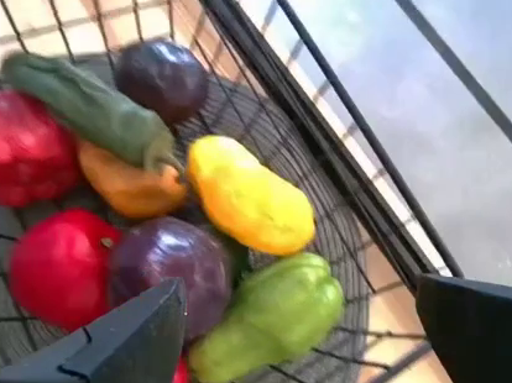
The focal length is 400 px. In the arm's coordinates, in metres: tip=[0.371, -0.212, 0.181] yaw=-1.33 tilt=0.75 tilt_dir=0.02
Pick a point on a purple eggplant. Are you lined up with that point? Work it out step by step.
Purple eggplant: at (166, 248)
Spot straight below the gripper: (239, 336)
Offset right in the image ≈ -0.042 m
Offset up in the image ≈ 0.038 m
Image right, in the arm's axes = (cos(yaw), sin(yaw)) = (cos(-1.33), sin(-1.33)) = (0.238, -0.971)
Image up, in the arm's axes = (-sin(yaw), cos(yaw)) = (0.971, 0.238)
Move = offset right * image right + offset up * image up = -0.042 * (0.238, -0.971) + 0.038 * (0.971, 0.238) = (0.027, 0.050) m
Target = tip + move = (0.371, -0.212) + (0.027, 0.050) = (0.398, -0.162) m
Distance to move = sqrt(0.027^2 + 0.050^2) = 0.057 m
Lined up (within 0.02 m)? 0.057 >= 0.02, so no
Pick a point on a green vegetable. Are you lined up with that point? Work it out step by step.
Green vegetable: at (285, 313)
Spot straight below the gripper: (239, 336)
Offset right in the image ≈ 0.025 m
Offset up in the image ≈ 0.013 m
Image right, in the arm's axes = (cos(yaw), sin(yaw)) = (cos(-1.33), sin(-1.33)) = (0.238, -0.971)
Image up, in the arm's axes = (-sin(yaw), cos(yaw)) = (0.971, 0.238)
Move = offset right * image right + offset up * image up = 0.025 * (0.238, -0.971) + 0.013 * (0.971, 0.238) = (0.019, -0.021) m
Target = tip + move = (0.371, -0.212) + (0.019, -0.021) = (0.390, -0.233) m
Distance to move = sqrt(0.019^2 + (-0.021)^2) = 0.028 m
Lined up (within 0.02 m)? 0.028 >= 0.02, so no
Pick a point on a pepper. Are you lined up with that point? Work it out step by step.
Pepper: at (256, 208)
Spot straight below the gripper: (239, 336)
Offset right in the image ≈ 0.005 m
Offset up in the image ≈ 0.069 m
Image right, in the arm's axes = (cos(yaw), sin(yaw)) = (cos(-1.33), sin(-1.33)) = (0.238, -0.971)
Image up, in the arm's axes = (-sin(yaw), cos(yaw)) = (0.971, 0.238)
Move = offset right * image right + offset up * image up = 0.005 * (0.238, -0.971) + 0.069 * (0.971, 0.238) = (0.068, 0.012) m
Target = tip + move = (0.371, -0.212) + (0.068, 0.012) = (0.439, -0.200) m
Distance to move = sqrt(0.068^2 + 0.012^2) = 0.069 m
Lined up (within 0.02 m)? 0.069 >= 0.02, so no
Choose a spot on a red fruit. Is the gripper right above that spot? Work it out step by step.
Red fruit: at (62, 251)
Spot straight below the gripper: (239, 336)
Offset right in the image ≈ -0.099 m
Offset up in the image ≈ 0.042 m
Image right, in the arm's axes = (cos(yaw), sin(yaw)) = (cos(-1.33), sin(-1.33)) = (0.238, -0.971)
Image up, in the arm's axes = (-sin(yaw), cos(yaw)) = (0.971, 0.238)
Move = offset right * image right + offset up * image up = -0.099 * (0.238, -0.971) + 0.042 * (0.971, 0.238) = (0.017, 0.106) m
Target = tip + move = (0.371, -0.212) + (0.017, 0.106) = (0.388, -0.106) m
Distance to move = sqrt(0.017^2 + 0.106^2) = 0.107 m
Lined up (within 0.02 m)? 0.107 >= 0.02, so no
